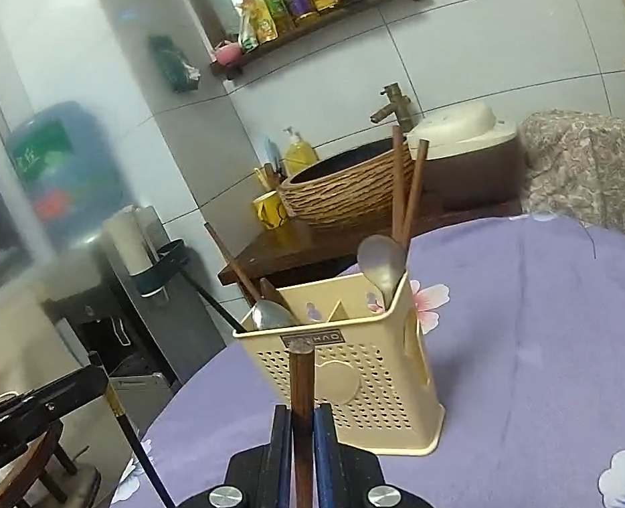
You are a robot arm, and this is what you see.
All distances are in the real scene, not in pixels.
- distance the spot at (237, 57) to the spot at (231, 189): 0.43 metres
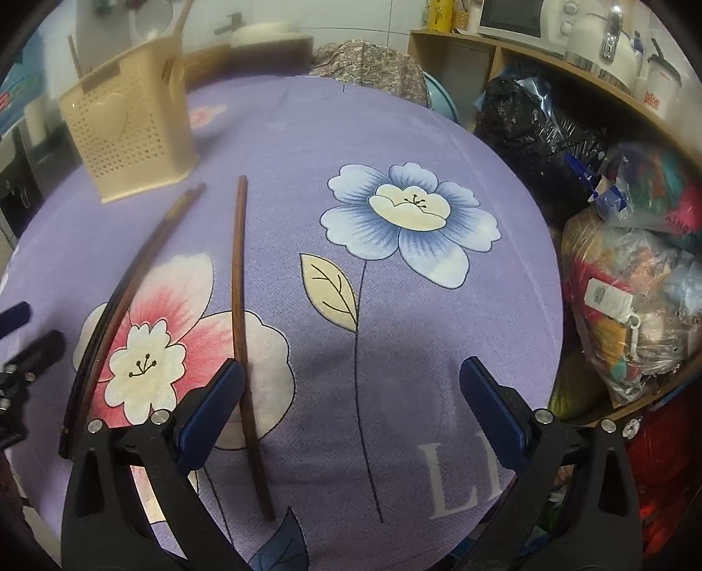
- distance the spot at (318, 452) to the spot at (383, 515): 0.04 metres
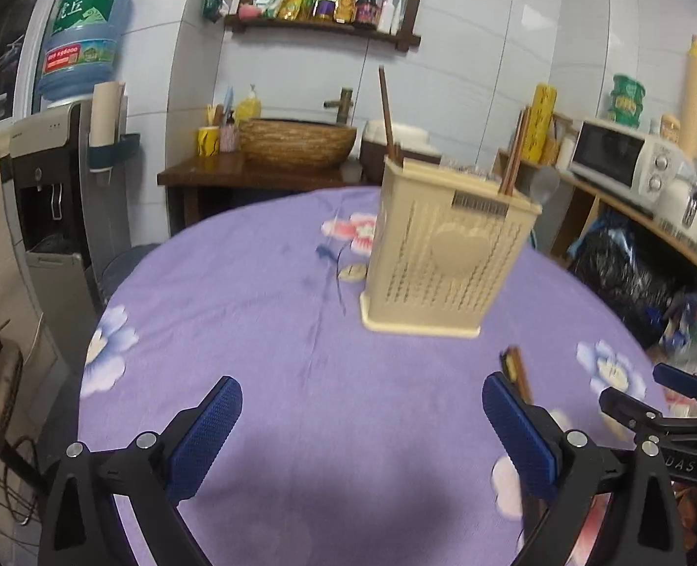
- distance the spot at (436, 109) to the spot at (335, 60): 0.47 metres
